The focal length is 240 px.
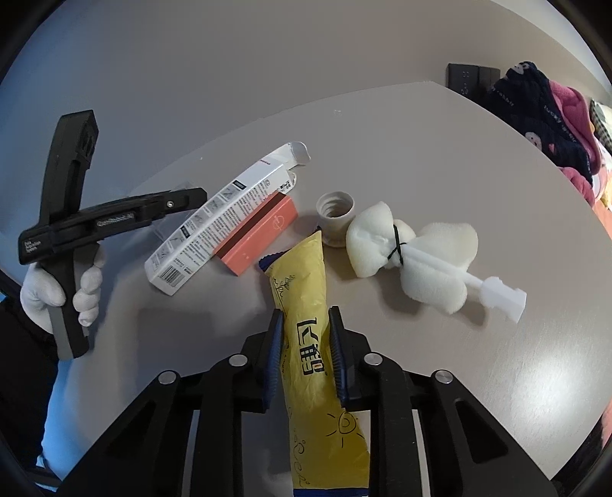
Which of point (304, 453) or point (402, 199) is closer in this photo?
point (304, 453)

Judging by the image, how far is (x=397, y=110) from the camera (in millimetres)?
239

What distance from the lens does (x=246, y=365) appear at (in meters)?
0.074

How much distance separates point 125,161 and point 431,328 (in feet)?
1.410

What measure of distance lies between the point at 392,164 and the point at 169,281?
0.212 metres

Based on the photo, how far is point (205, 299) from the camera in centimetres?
16.1

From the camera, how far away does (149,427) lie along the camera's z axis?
4.1cm

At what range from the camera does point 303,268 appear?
12.2 cm

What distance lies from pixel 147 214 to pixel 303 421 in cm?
15.7

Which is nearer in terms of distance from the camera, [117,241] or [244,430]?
[244,430]

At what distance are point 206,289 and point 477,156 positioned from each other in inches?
10.78

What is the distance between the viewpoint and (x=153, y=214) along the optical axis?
0.143 meters

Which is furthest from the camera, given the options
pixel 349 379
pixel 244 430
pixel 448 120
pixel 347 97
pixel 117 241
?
pixel 347 97

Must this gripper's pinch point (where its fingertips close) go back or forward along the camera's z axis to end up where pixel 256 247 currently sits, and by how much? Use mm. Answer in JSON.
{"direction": "forward", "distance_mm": 31}

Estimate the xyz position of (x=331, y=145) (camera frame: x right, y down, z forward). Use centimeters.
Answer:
(2.5, -11.5, 22.1)

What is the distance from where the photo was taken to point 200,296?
16.3cm

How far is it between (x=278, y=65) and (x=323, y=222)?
0.848 ft

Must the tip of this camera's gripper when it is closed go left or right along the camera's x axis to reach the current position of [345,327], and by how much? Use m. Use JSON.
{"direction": "right", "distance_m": 0.021}

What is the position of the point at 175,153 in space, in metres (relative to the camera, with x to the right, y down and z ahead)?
(-0.201, -0.160, 0.294)

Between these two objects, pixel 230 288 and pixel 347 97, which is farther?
pixel 347 97

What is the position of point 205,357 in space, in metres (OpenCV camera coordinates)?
(-0.068, 0.067, 0.136)

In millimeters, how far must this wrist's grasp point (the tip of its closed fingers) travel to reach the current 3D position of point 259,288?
44

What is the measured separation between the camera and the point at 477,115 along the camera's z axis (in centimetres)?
20.8

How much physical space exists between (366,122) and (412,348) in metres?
0.239

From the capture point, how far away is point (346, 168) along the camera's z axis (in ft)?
0.645

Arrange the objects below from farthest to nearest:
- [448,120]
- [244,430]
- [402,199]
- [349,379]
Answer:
[448,120] > [402,199] > [244,430] > [349,379]

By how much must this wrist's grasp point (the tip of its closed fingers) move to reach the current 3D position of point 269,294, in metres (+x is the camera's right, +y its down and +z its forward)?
(-0.026, -0.012, 0.021)
